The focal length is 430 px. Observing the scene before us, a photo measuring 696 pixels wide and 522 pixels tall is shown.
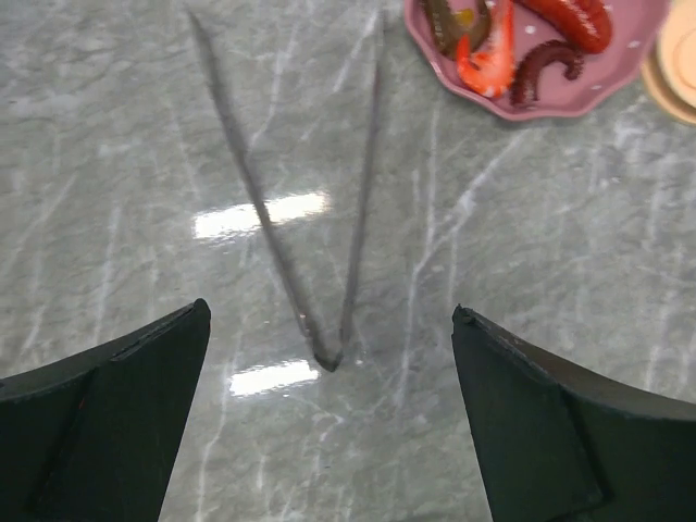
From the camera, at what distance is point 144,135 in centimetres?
31.7

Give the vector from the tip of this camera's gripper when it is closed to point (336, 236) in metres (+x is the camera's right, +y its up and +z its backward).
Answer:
(-0.002, 0.038, -0.176)

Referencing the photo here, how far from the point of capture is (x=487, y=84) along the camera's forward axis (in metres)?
0.30

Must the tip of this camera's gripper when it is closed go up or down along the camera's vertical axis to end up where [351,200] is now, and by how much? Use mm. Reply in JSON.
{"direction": "up", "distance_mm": 66}

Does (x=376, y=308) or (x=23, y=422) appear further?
(x=376, y=308)

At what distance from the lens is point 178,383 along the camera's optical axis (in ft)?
0.40

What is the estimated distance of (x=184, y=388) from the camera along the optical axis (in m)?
0.13

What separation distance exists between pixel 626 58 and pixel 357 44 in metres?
0.20

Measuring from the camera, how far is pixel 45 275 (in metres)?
0.32

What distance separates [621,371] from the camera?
0.34 metres

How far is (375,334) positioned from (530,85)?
0.703ft

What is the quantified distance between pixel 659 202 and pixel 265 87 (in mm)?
321

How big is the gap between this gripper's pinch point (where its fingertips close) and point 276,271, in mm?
182

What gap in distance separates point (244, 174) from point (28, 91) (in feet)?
0.56

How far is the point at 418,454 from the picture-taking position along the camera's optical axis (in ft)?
1.10

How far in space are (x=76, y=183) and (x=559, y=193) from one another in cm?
36.9

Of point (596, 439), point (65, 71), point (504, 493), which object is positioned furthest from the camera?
point (65, 71)

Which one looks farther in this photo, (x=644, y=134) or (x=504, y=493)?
(x=644, y=134)

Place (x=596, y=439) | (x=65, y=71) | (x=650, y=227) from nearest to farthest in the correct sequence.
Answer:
(x=596, y=439), (x=65, y=71), (x=650, y=227)

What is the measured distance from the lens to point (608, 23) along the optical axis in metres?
0.30

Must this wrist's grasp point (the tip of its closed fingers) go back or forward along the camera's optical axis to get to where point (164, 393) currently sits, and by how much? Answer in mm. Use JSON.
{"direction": "back", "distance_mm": 35}

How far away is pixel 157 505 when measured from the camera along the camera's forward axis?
11.2 centimetres

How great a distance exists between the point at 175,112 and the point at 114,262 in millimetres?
122

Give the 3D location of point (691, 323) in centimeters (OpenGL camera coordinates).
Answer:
(27.7, -4.8, -33.8)

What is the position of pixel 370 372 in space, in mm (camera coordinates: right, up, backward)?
(18, -84, -330)

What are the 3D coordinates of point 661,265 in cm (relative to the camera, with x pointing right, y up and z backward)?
(25.1, -0.2, -33.6)
